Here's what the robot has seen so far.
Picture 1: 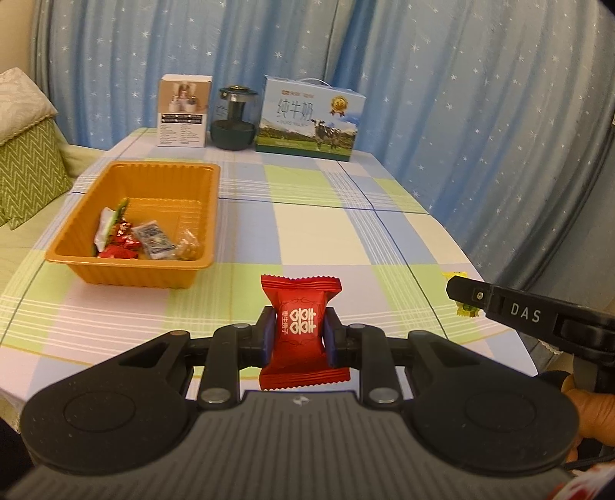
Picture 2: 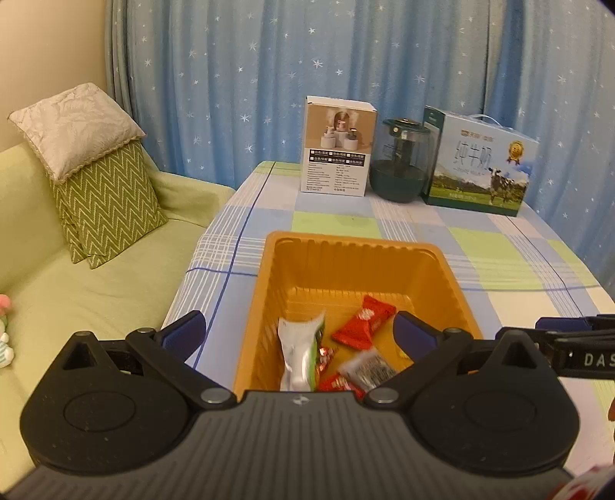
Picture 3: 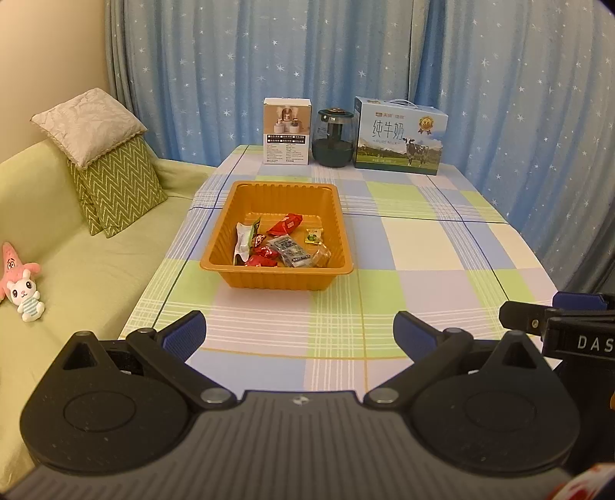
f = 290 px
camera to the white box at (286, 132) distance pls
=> 30.5 inches
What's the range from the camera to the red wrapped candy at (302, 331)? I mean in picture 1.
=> 5.4 inches
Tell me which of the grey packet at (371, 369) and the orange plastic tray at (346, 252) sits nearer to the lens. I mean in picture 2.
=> the grey packet
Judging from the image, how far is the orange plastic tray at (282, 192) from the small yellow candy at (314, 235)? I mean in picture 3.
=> 4.9 inches
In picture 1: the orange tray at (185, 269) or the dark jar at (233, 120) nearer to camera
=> the orange tray
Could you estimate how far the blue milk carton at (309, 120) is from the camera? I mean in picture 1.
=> 28.4 inches
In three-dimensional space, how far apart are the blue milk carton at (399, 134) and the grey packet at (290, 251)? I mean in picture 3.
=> 21.2 inches
